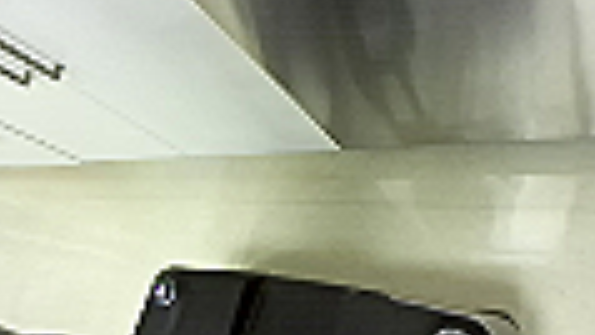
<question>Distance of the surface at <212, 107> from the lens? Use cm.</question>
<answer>About 93.1 centimeters.</answer>
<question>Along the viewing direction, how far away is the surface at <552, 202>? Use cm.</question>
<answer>Somewhere near 86.4 centimeters.</answer>
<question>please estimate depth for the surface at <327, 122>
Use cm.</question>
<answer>It's about 89.6 centimeters away.</answer>
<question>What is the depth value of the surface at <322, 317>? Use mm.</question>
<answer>Somewhere near 742 millimeters.</answer>
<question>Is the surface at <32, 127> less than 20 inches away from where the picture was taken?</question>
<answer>No</answer>
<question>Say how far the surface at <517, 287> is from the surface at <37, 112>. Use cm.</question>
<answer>I get 115.8 centimeters.</answer>
